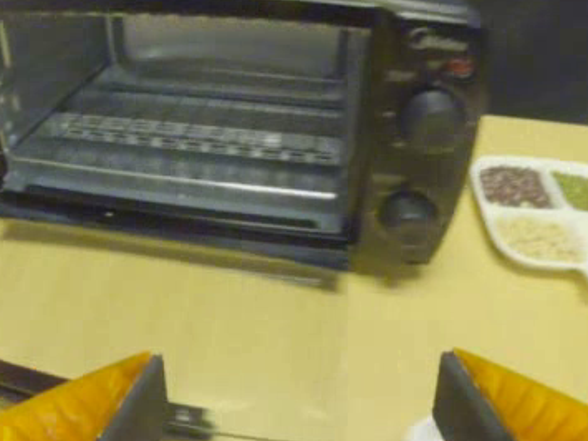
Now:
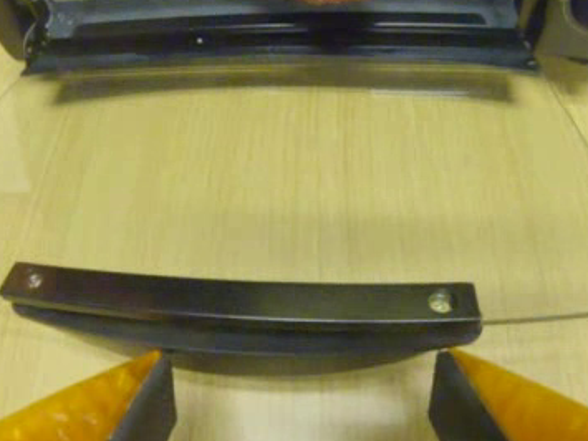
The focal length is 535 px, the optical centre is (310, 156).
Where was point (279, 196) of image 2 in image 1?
[133, 336]
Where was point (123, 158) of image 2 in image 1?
[37, 290]
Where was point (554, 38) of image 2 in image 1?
[366, 244]
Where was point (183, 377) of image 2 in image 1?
hidden
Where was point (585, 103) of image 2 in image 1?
[401, 296]
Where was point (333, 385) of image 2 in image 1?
out of view
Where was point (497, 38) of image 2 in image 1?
[326, 241]
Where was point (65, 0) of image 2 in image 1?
[22, 161]
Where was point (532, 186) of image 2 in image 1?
[323, 355]
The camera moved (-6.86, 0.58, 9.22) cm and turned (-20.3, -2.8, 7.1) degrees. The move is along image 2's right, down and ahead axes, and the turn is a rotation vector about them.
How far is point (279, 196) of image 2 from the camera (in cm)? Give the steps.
Same point in image 1: (133, 336)
Lens distortion: too large to triangulate
Depth by eye ≈ 23.3 cm
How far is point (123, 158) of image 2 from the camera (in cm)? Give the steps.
Same point in image 1: (37, 290)
Lens distortion: too large to triangulate
Depth by eye ≈ 25.5 cm
